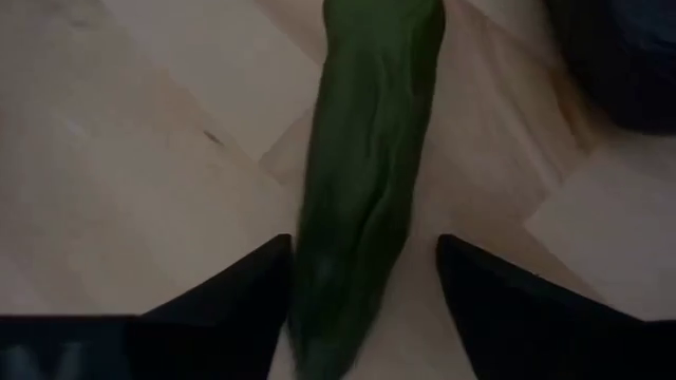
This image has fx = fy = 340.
**Looking at this photo, what's the depth of the green cucumber at (370, 158)?
(A) 3.0 centimetres (B) 1.8 centimetres (C) 9.3 centimetres (D) 5.3 centimetres**
(C)

**Find out if the spot at pixel (491, 349) is farther than 6 centimetres from the camera
(A) No (B) Yes**
(B)

**Of the spot at pixel (73, 72) and the spot at pixel (522, 363), which sits deeper in the scene?
(A) the spot at pixel (73, 72) (B) the spot at pixel (522, 363)**
(A)

**Check whether the distance from the camera to the spot at pixel (155, 208) exceeds 31 centimetres.
(A) Yes (B) No**
(B)

**The spot at pixel (445, 177) is how far from the camera?
(A) 6.1 centimetres (B) 11.7 centimetres**
(B)

**How far off is the spot at pixel (207, 27) from whoever took this picture?
(A) 22.8 centimetres (B) 13.3 centimetres (C) 39.0 centimetres**
(B)

